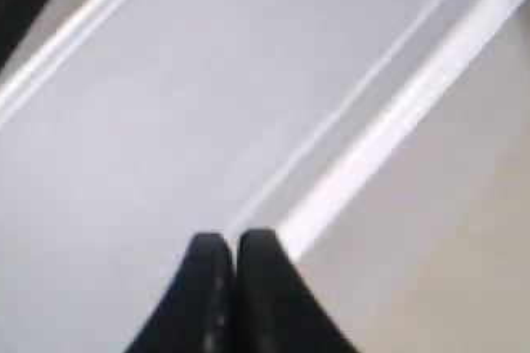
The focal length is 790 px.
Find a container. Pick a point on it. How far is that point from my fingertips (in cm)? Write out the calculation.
Where the fingertips would meet: pixel (230, 287), depth ≈ 12.0 cm
Container: pixel (256, 73), depth ≈ 23.2 cm
Forward = object depth − fingertip depth = 23.2 − 12.0 = 11.2 cm
Right of the fingertips ≈ 0.7 cm
Down from the fingertips ≈ -3.3 cm
Distance = √(forward² + right² + down²) = √(11.2² + 0.7² + (-3.3)²) = 11.7 cm
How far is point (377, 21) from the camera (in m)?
0.22
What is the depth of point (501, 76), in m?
0.26
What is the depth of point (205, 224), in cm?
21.0
